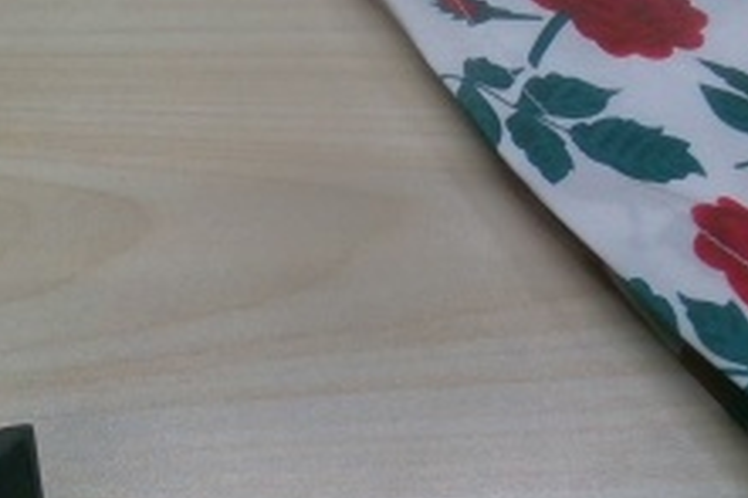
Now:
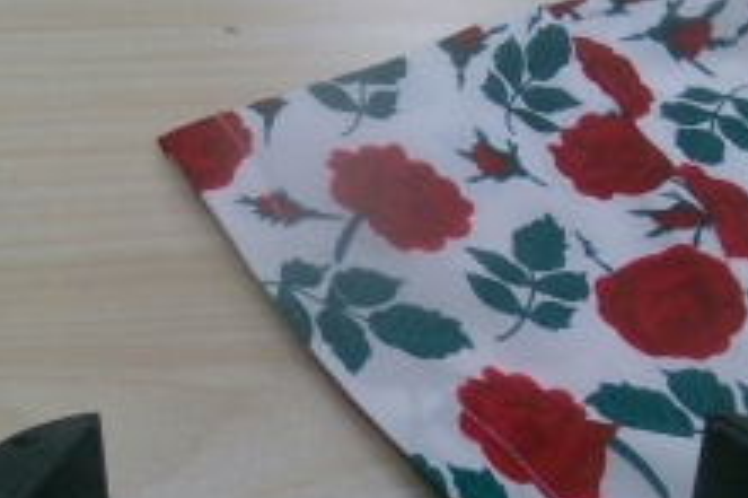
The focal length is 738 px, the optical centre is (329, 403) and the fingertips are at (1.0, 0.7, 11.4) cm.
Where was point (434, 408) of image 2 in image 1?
[661, 228]
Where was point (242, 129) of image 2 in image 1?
out of view
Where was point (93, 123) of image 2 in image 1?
out of view
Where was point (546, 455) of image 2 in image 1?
out of view
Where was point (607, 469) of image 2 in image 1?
out of view
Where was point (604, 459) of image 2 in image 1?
out of view
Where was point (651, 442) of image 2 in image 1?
out of view
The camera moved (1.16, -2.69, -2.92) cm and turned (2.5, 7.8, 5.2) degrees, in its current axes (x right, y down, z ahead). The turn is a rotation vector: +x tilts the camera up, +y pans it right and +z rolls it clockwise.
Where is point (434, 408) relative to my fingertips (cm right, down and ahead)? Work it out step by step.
Same point in image 1: (661, 228)
Lens distortion: small
With the camera's turn undone = (661, 228) rotated by (-2.5, -7.8, -5.2) degrees = (530, 246)
Disparity in y = 246 − 408 = -162 px
Pixels from centre = 246 − 403 = -157 px
Depth = (focal length × move down − pixels from centre × move ahead) ÷ disparity = (738 × (-2.69) − (-157) × (-2.92)) ÷ (-162) = (-1985.22 − 458.44) ÷ (-162) = -2443.66 ÷ (-162) = 15.1 cm
Right of the camera = (x − centre x) × depth ÷ focal length = (434 − 329) × 15.1 ÷ 738 = 2.1 cm
Down from the camera = (y − centre y) × depth ÷ focal length = (408 − 403) × 15.1 ÷ 738 = 0.1 cm
From the fingertips = (right, down, depth) − fingertips = (2.1, 0.1, 15.1) − (1.0, 0.7, 11.4) = (1.1, -0.6, 3.7) cm
Would the fingertips close on that exact spot? no
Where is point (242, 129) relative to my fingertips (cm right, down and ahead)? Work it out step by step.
Same point in image 1: out of view, so can't triangulate
Estimated depth ≈ 19.2 cm
Right of the camera = (x − centre x) × depth ÷ focal length = (242 − 329) × 19.2 ÷ 738 = -2.3 cm
Down from the camera = (y − centre y) × depth ÷ focal length = (129 − 403) × 19.2 ÷ 738 = -7.1 cm
From the fingertips = (right, down, depth) − fingertips = (-2.3, -7.1, 19.2) − (1.0, 0.7, 11.4) = (-3.3, -7.8, 7.8) cm
Would the fingertips close on that exact spot? no
